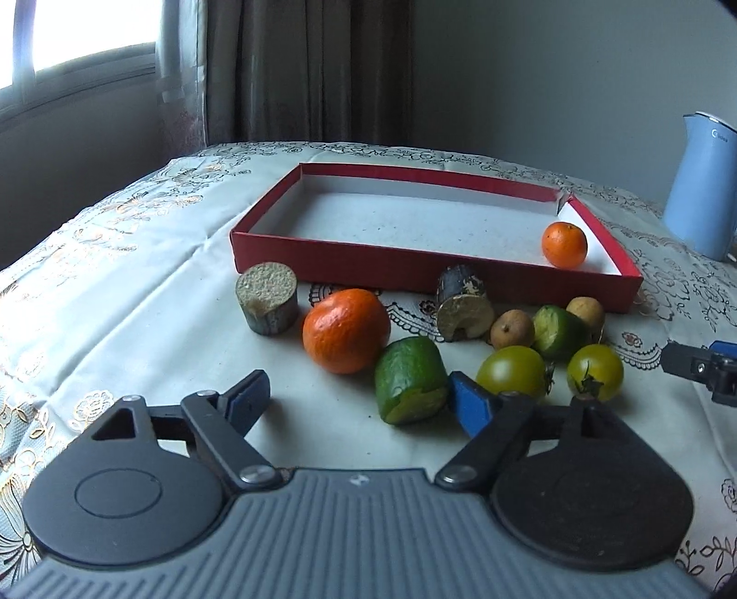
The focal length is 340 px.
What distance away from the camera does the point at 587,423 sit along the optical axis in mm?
80

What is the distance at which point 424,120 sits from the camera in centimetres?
118.3

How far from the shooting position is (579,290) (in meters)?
0.205

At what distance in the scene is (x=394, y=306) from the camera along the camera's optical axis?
0.220 m

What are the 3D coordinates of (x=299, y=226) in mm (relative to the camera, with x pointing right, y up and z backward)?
(-54, 60, -303)

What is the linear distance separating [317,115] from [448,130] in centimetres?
54.6

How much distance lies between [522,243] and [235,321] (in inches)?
10.10

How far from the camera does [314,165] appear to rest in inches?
14.42

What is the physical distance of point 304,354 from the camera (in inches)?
7.25

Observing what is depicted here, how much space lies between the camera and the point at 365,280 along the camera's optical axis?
0.226 m

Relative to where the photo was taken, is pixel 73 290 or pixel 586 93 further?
pixel 586 93

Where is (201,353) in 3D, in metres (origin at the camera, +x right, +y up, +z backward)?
(-0.090, -0.034, -0.180)

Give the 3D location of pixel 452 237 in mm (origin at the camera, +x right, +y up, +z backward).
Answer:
(82, 49, -296)

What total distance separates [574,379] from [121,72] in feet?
3.200

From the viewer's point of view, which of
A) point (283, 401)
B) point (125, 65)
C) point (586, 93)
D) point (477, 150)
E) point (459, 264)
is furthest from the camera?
point (477, 150)

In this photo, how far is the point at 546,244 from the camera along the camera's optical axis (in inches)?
10.27

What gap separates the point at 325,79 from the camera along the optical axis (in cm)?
82.7

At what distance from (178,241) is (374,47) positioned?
1.060 meters

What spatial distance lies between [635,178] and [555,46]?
0.504 metres

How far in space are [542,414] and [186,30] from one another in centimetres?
87.5

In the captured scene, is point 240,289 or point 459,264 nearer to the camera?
point 240,289

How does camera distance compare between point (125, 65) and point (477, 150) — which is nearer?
point (125, 65)

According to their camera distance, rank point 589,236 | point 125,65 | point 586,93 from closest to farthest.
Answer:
point 589,236 < point 125,65 < point 586,93
